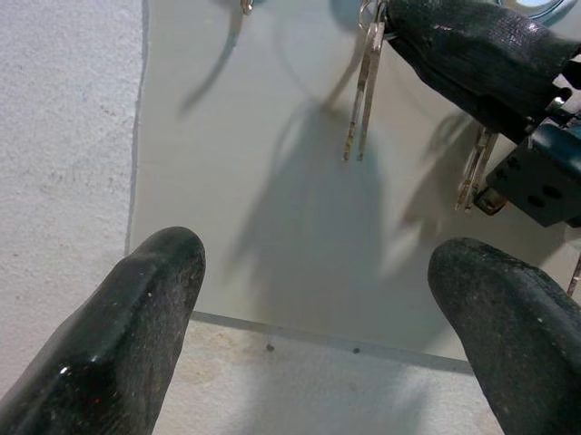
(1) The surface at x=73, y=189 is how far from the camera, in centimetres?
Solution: Approx. 20.9 centimetres
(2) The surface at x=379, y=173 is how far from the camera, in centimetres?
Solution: Approx. 19.7 centimetres
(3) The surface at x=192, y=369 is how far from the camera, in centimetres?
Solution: Approx. 23.9 centimetres
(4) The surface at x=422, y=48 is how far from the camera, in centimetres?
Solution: Approx. 13.5 centimetres
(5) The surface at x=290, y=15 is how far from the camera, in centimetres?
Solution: Approx. 17.9 centimetres
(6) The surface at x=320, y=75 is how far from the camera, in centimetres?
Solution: Approx. 18.5 centimetres
